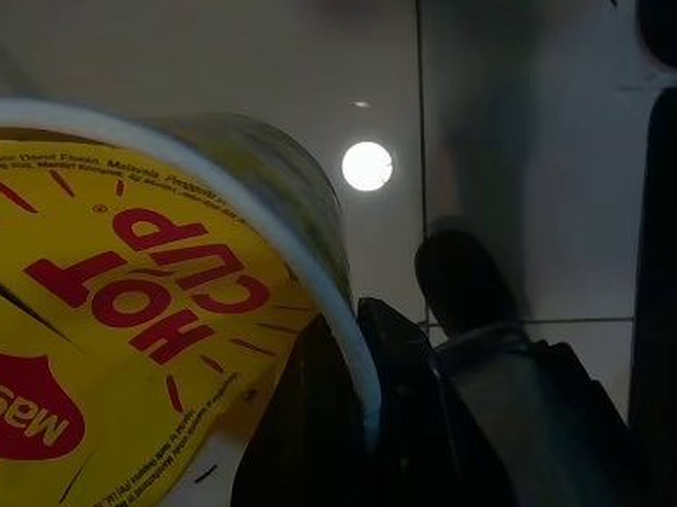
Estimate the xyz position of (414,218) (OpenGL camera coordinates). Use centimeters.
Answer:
(6.6, 3.1, -62.5)

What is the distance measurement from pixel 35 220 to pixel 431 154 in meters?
0.530

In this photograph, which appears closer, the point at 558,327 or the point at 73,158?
the point at 73,158

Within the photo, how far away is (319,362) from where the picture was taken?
8.0 centimetres

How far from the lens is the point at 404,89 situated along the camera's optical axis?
60.0 cm

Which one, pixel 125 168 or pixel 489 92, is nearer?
pixel 125 168

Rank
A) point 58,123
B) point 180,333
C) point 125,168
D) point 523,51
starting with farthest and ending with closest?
point 523,51, point 180,333, point 125,168, point 58,123

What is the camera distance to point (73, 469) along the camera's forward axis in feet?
0.398

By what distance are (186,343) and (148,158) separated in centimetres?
7.0

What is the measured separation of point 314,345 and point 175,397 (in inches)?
2.48

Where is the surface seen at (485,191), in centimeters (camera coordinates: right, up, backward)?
(12.7, 5.4, -61.5)

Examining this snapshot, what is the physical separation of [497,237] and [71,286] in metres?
0.537

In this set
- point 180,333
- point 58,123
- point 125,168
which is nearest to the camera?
point 58,123

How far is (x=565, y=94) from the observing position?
59.1 centimetres

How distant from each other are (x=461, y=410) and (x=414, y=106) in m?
0.548

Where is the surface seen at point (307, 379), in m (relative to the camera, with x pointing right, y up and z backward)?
(-0.004, -0.014, -0.078)

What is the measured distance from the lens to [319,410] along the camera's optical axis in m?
0.075

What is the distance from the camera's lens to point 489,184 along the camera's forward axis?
614mm

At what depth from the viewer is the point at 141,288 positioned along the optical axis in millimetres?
127

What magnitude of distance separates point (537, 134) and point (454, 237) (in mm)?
112

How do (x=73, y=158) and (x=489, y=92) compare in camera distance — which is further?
(x=489, y=92)

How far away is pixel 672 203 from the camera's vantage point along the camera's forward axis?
599mm

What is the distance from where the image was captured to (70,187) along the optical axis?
0.323ft
